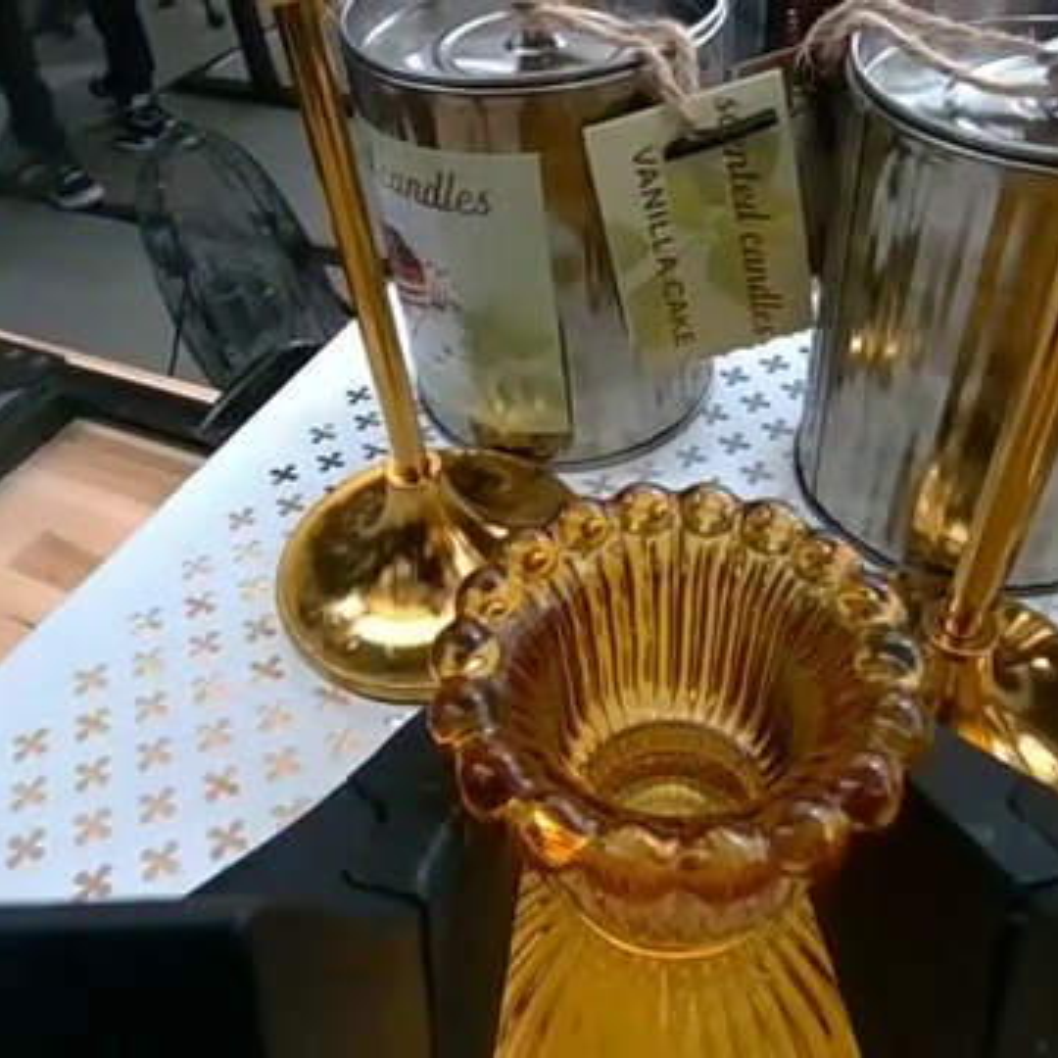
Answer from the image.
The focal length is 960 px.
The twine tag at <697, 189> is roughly 35 millimetres across.
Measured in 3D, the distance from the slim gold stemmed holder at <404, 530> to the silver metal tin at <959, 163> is 112 millimetres.
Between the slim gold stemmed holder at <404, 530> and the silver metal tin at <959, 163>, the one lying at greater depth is the slim gold stemmed holder.
